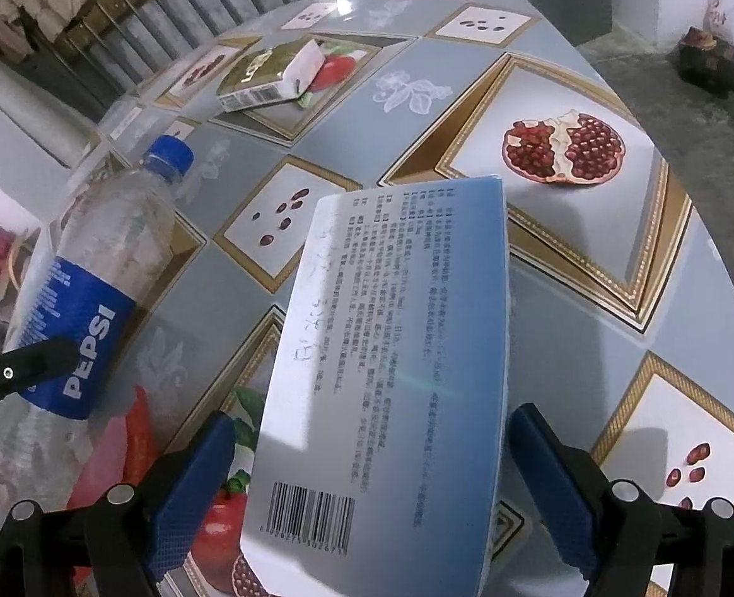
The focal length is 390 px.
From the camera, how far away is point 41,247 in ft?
1.185

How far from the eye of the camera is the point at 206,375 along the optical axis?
0.567ft

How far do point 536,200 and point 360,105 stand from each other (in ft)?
0.434

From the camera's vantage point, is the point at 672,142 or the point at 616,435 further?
the point at 672,142

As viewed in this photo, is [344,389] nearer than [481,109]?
Yes

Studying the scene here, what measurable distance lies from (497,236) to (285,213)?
123 millimetres

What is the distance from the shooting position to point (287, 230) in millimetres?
195

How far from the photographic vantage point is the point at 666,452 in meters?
0.091

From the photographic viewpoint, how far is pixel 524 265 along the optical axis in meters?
0.140

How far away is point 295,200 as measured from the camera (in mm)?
202

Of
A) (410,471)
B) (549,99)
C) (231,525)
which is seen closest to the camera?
(410,471)

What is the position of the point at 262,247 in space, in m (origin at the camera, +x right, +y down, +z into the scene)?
(-0.054, -0.027, 0.196)

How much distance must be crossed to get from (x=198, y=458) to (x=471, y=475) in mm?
68

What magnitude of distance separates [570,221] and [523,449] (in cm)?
9.5

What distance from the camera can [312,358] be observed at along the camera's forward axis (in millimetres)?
118

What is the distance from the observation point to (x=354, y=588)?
0.081 metres

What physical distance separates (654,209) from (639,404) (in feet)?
0.276

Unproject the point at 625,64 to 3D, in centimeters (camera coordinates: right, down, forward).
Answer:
(73.5, -67.9, 77.6)

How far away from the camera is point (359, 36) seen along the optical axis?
0.901 feet

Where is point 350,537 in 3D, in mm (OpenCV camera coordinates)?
(-4, 62, 88)

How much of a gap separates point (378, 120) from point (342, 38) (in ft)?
0.482

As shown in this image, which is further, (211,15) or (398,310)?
(211,15)

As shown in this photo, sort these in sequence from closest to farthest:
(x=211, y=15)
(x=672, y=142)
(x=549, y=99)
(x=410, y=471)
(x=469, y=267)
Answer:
(x=410, y=471) → (x=469, y=267) → (x=549, y=99) → (x=672, y=142) → (x=211, y=15)
